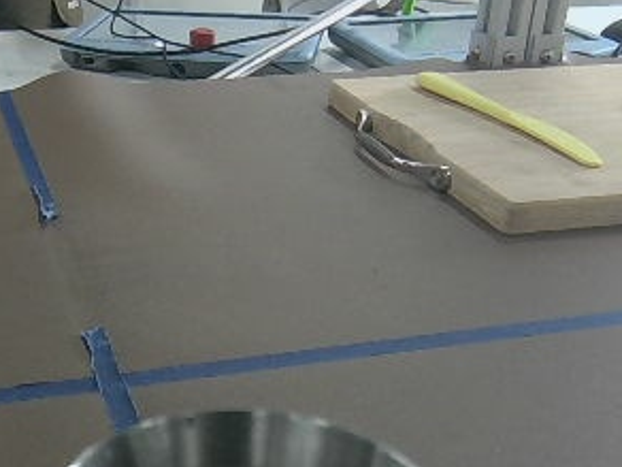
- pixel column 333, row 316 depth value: 41 centimetres
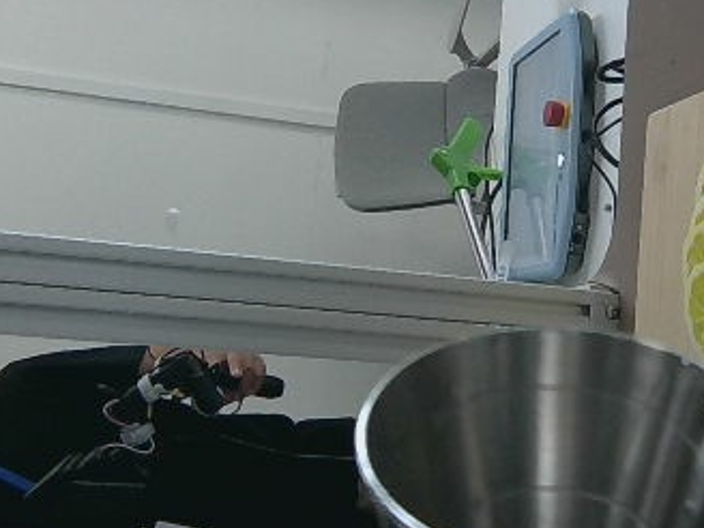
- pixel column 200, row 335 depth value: 64 centimetres
